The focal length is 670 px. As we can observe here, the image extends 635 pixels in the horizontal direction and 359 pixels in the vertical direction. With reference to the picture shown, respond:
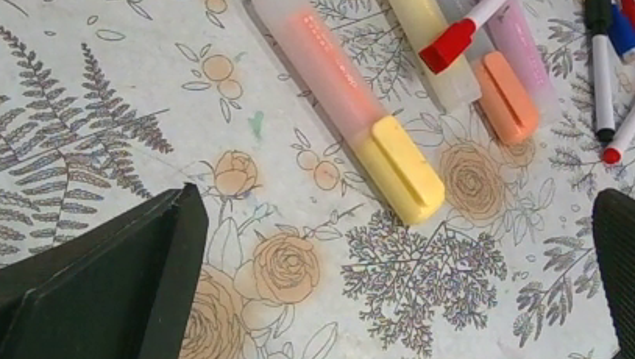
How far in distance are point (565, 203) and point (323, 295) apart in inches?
5.95

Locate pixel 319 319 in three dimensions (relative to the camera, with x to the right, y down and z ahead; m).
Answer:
(0.002, 0.051, 0.256)

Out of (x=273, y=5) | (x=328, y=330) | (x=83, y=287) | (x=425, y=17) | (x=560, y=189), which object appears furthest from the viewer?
(x=560, y=189)

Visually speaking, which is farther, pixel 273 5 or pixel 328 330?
pixel 273 5

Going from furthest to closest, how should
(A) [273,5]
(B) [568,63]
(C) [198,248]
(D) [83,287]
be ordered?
(B) [568,63] > (A) [273,5] > (C) [198,248] > (D) [83,287]

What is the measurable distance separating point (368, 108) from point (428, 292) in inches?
3.17

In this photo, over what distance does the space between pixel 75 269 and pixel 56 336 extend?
0.011 meters

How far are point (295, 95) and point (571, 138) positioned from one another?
0.168 meters

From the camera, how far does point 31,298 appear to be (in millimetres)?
90

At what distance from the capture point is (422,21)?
312 mm

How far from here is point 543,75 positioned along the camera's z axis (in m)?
0.341

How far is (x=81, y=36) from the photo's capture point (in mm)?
248

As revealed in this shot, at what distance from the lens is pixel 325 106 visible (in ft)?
0.919

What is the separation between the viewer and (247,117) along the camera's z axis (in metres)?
0.268

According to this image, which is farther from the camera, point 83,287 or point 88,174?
point 88,174

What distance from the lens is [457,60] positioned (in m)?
0.313

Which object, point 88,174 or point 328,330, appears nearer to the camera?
point 88,174

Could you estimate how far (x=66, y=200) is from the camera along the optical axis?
0.751 feet

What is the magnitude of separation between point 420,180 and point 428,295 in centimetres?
4.8

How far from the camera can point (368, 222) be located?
10.99 inches

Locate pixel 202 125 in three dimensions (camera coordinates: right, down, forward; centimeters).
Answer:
(-4.2, -2.1, 25.9)

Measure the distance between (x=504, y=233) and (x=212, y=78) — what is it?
0.151m

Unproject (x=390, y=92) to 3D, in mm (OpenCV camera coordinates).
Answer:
(34, -40, 307)
